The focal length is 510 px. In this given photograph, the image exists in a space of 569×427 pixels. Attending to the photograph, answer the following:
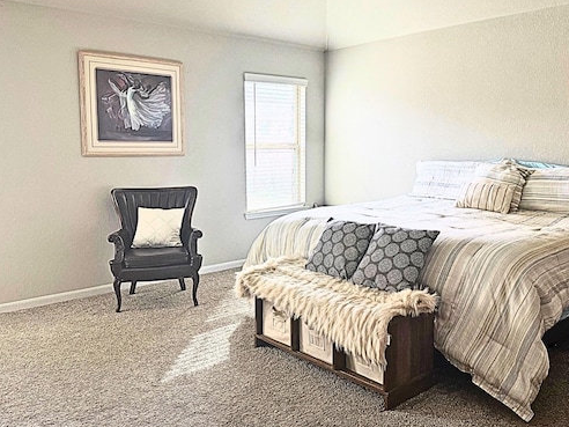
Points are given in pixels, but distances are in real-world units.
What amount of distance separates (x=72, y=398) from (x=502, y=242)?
2417 millimetres

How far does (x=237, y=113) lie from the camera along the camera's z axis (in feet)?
17.2

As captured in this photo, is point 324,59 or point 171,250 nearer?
point 171,250

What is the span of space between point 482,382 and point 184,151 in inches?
133

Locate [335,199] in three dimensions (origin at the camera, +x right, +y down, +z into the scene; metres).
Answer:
(0.62, -0.17, 6.17)

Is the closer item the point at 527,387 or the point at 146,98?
the point at 527,387

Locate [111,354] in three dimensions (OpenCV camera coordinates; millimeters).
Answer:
(-1076, 875, 3176)

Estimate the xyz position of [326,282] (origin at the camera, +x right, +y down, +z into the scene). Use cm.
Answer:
(24, 39, 292)

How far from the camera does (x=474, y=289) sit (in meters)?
2.65

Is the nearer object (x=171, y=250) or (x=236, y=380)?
(x=236, y=380)

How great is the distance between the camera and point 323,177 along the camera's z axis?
6257 millimetres

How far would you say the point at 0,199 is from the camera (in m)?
3.89

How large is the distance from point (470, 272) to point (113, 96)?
129 inches

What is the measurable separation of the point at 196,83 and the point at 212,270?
1873 mm

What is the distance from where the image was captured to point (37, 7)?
3902 mm

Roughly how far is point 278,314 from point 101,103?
2537 mm

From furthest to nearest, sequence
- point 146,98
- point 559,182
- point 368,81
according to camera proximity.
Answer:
point 368,81, point 146,98, point 559,182

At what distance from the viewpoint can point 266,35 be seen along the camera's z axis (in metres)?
5.27

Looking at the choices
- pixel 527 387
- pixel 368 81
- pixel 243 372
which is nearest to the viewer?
pixel 527 387

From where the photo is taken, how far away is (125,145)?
4.51m

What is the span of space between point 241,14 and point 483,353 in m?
3.64

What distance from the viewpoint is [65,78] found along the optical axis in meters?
4.11

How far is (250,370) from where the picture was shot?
2.95 metres
